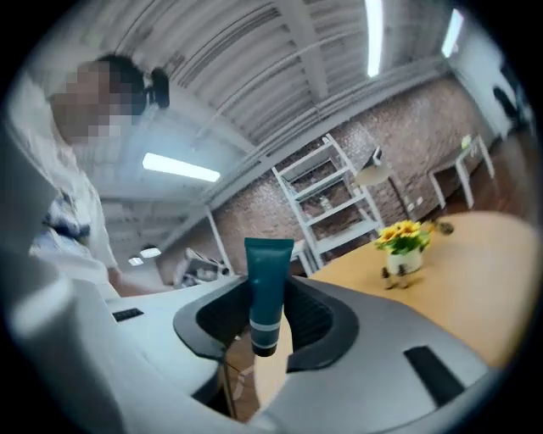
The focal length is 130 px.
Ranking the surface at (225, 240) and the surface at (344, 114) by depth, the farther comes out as the surface at (225, 240).
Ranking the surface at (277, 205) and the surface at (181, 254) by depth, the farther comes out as the surface at (181, 254).
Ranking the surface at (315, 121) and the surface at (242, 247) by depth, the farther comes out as the surface at (242, 247).
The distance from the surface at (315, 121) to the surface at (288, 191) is 1.53 metres.
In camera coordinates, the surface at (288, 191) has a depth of 1.85 metres.
